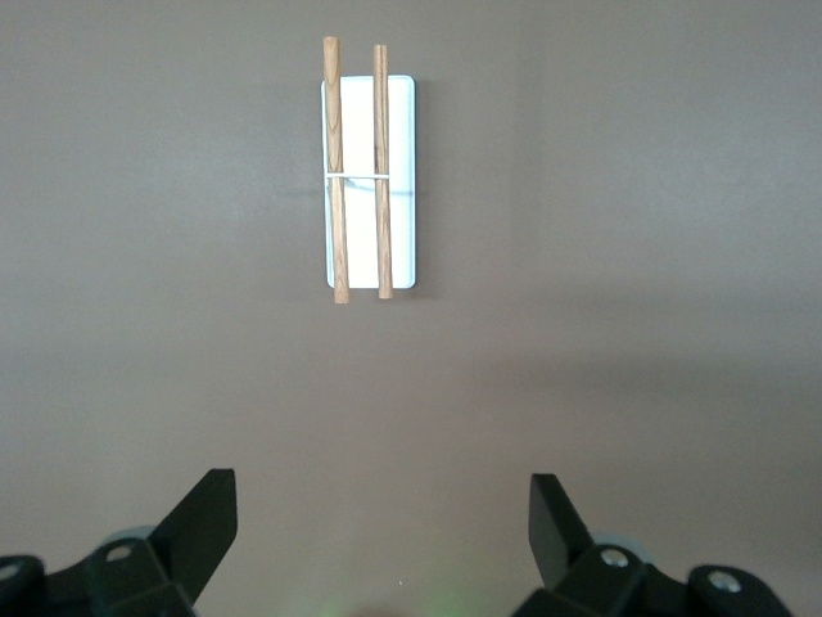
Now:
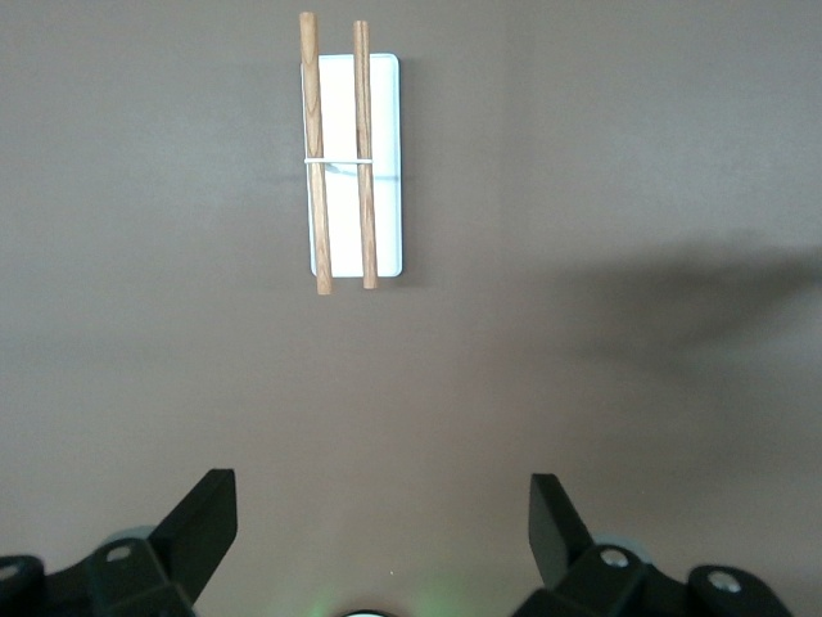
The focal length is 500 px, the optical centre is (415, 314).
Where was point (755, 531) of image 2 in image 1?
[766, 546]
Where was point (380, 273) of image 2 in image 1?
[395, 284]
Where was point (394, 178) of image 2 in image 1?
[409, 193]
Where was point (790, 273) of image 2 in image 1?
[796, 288]
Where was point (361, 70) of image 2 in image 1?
[380, 90]
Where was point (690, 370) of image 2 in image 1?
[698, 383]
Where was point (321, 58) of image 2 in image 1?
[343, 79]
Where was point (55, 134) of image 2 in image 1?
[87, 150]
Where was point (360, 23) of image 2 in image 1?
[379, 47]
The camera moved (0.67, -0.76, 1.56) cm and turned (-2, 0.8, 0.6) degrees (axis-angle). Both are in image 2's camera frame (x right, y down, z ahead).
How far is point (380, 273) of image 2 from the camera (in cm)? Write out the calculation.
Match in image 1: (395, 284)
Lens distortion: small
Without the rotation = (395, 284) rotated by (2, -0.8, -0.6) degrees = (388, 267)
Disparity in x = 388 - 380 = 8 px, too small to triangulate
Estimated depth ≈ 56.9 cm
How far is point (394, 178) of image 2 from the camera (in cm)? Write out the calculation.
Match in image 1: (409, 193)
Lens distortion: small
Without the rotation = (409, 193) rotated by (2, -0.8, -0.6) degrees = (401, 174)
Disparity in x = 401 - 394 = 7 px, too small to triangulate
Estimated depth ≈ 55.7 cm
